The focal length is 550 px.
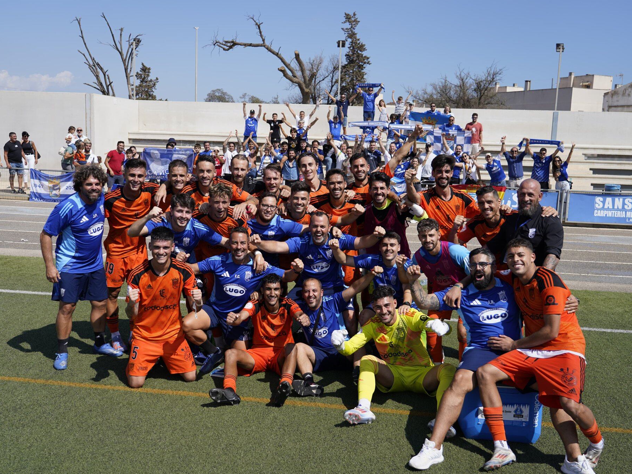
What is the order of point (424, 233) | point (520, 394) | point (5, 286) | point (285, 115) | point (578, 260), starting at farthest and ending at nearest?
point (285, 115), point (578, 260), point (5, 286), point (424, 233), point (520, 394)

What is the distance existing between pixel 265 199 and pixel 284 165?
36.6ft

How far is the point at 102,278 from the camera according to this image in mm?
6276

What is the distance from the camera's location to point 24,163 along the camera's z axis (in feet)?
69.3

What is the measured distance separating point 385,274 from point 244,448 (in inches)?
103

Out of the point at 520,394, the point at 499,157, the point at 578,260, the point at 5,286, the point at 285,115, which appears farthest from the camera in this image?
the point at 285,115

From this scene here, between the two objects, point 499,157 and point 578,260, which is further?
point 499,157

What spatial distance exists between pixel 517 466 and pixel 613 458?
0.80 metres

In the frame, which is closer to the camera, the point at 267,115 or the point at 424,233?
the point at 424,233

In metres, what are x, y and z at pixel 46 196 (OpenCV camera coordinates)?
(-9.72, -1.46, 19.62)

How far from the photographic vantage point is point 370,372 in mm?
5298

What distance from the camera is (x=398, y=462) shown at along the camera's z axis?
172 inches

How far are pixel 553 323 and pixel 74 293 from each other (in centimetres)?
487

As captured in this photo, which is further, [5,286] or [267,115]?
[267,115]

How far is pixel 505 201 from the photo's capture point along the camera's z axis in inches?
646

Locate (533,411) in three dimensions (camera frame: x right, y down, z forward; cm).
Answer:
(185, 149, 467)

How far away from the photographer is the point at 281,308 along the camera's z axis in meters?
5.92

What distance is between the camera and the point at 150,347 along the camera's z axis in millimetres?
5736

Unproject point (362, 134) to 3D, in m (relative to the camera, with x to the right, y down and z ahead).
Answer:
(1.69, -3.69, 19.69)

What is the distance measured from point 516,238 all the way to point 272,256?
290cm

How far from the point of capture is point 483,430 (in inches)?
187

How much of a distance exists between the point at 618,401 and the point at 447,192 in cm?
289

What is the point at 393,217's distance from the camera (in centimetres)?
685
